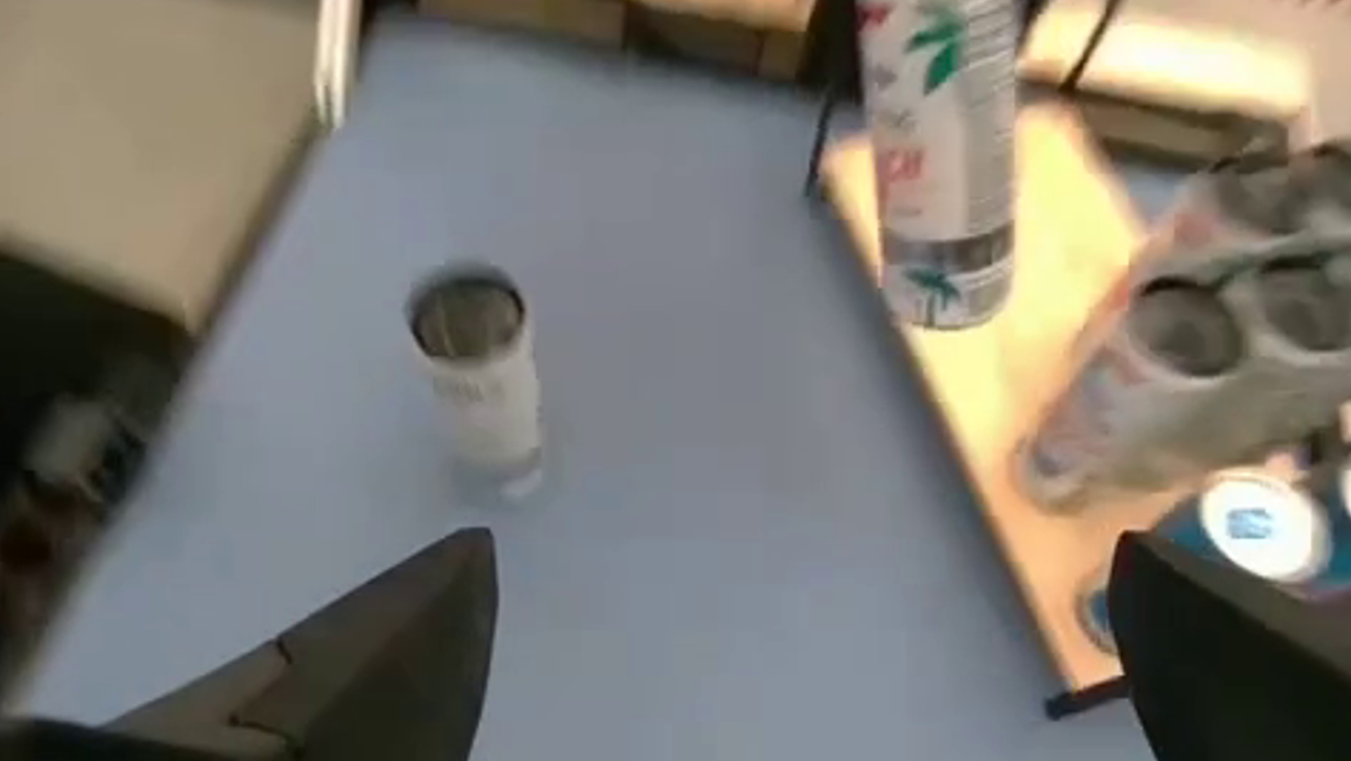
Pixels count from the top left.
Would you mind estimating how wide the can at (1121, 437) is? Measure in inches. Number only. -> 2.8
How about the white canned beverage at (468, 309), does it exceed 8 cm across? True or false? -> False.
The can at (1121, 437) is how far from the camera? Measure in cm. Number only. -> 44.6
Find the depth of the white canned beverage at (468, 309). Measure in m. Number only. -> 0.430
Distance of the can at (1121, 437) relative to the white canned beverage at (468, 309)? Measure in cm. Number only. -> 31.6
